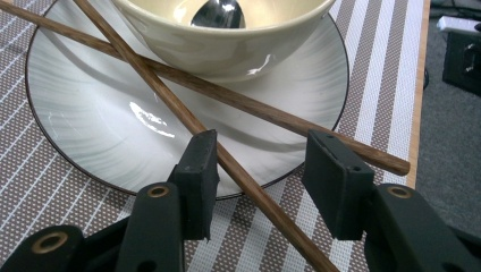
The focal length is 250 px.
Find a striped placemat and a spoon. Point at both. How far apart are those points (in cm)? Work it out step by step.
Striped placemat: at (50, 195), depth ≈ 13.2 cm
Spoon: at (219, 14), depth ≈ 14.3 cm
Offset across the image ≈ 13.7 cm
Depth offset = 14.3 - 13.2 = 1.1 cm
Straight-line distance = √(offset across the image² + depth offset²) = √(13.7² + 1.1²) = 13.7 cm
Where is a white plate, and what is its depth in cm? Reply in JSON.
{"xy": [109, 125], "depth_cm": 14.0}
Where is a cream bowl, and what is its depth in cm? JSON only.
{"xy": [222, 54], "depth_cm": 10.4}
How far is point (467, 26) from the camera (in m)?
1.05
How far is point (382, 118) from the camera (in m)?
0.17
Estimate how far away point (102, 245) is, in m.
0.06
